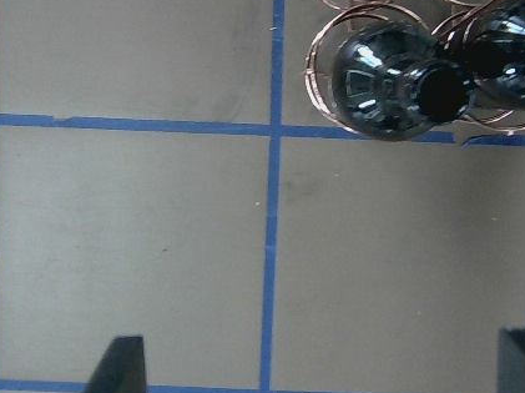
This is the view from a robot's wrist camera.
To get the tool pointing straight at the bottle at [423, 90], which way do I go and by how much? Answer: Right by 49 mm, up by 68 mm
